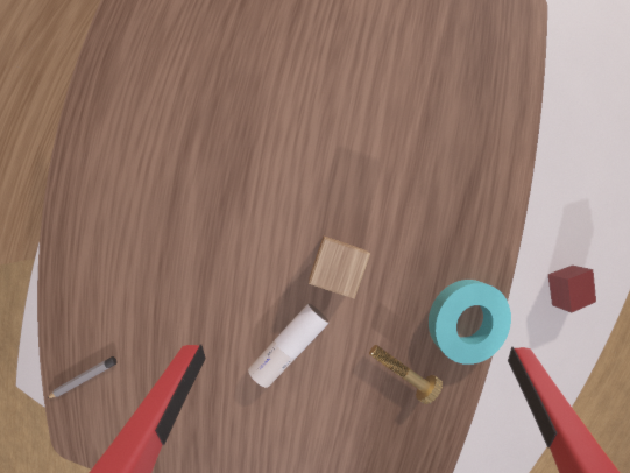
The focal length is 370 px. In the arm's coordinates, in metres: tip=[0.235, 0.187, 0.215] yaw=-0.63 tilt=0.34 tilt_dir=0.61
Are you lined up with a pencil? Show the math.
Pencil: at (84, 376)
Going straight down, the gripper lands at: (333, 283)
Error right in the image ≈ -0.223 m
Error up in the image ≈ -0.086 m
Image right, in the arm's axes = (cos(yaw), sin(yaw)) = (cos(-0.63), sin(-0.63)) = (0.808, -0.589)
Image up, in the arm's axes = (-sin(yaw), cos(yaw)) = (0.589, 0.808)
Move = error right * image right + error up * image up = -0.223 * (0.808, -0.589) + (-0.086) * (0.589, 0.808) = (-0.231, 0.062) m
New position = tip + move = (0.235, 0.187) + (-0.231, 0.062) = (0.004, 0.249) m
Distance to move = sqrt((-0.231)^2 + 0.062^2) = 0.239 m
Lined up (within 0.02 m)? 0.239 >= 0.02, so no
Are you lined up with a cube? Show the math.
Cube: at (339, 267)
Going straight down, the gripper lands at: (333, 283)
Error right in the image ≈ 0.004 m
Error up in the image ≈ 0.010 m
Image right, in the arm's axes = (cos(yaw), sin(yaw)) = (cos(-0.63), sin(-0.63)) = (0.808, -0.589)
Image up, in the arm's axes = (-sin(yaw), cos(yaw)) = (0.589, 0.808)
Move = error right * image right + error up * image up = 0.004 * (0.808, -0.589) + 0.010 * (0.589, 0.808) = (0.009, 0.006) m
New position = tip + move = (0.235, 0.187) + (0.009, 0.006) = (0.244, 0.193) m
Distance to move = sqrt(0.009^2 + 0.006^2) = 0.011 m
Lined up (within 0.02 m)? 0.011 < 0.02, so yes
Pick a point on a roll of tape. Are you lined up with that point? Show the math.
Roll of tape: at (487, 331)
Going straight down, the gripper lands at: (333, 283)
Error right in the image ≈ 0.124 m
Error up in the image ≈ -0.044 m
Image right, in the arm's axes = (cos(yaw), sin(yaw)) = (cos(-0.63), sin(-0.63)) = (0.808, -0.589)
Image up, in the arm's axes = (-sin(yaw), cos(yaw)) = (0.589, 0.808)
Move = error right * image right + error up * image up = 0.124 * (0.808, -0.589) + (-0.044) * (0.589, 0.808) = (0.074, -0.109) m
New position = tip + move = (0.235, 0.187) + (0.074, -0.109) = (0.309, 0.078) m
Distance to move = sqrt(0.074^2 + (-0.109)^2) = 0.132 m
Lined up (within 0.02 m)? 0.132 >= 0.02, so no
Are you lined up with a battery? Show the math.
Battery: at (288, 345)
Going straight down, the gripper lands at: (333, 283)
Error right in the image ≈ -0.032 m
Error up in the image ≈ -0.047 m
Image right, in the arm's axes = (cos(yaw), sin(yaw)) = (cos(-0.63), sin(-0.63)) = (0.808, -0.589)
Image up, in the arm's axes = (-sin(yaw), cos(yaw)) = (0.589, 0.808)
Move = error right * image right + error up * image up = -0.032 * (0.808, -0.589) + (-0.047) * (0.589, 0.808) = (-0.054, -0.019) m
New position = tip + move = (0.235, 0.187) + (-0.054, -0.019) = (0.181, 0.168) m
Distance to move = sqrt((-0.054)^2 + (-0.019)^2) = 0.057 m
Lined up (within 0.02 m)? 0.057 >= 0.02, so no
